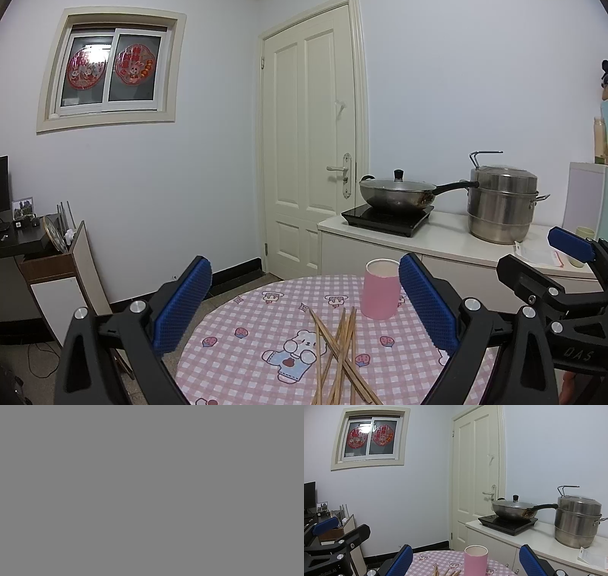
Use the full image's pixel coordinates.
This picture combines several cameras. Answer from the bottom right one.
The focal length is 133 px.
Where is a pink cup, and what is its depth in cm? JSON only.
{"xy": [476, 562], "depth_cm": 39.9}
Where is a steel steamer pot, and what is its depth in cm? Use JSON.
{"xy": [577, 522], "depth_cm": 43.4}
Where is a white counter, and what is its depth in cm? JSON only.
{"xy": [541, 540], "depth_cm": 58.8}
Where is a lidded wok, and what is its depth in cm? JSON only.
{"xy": [515, 511], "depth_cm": 70.4}
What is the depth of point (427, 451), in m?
1.666
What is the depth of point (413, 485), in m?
1.646
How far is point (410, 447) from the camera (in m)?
1.517
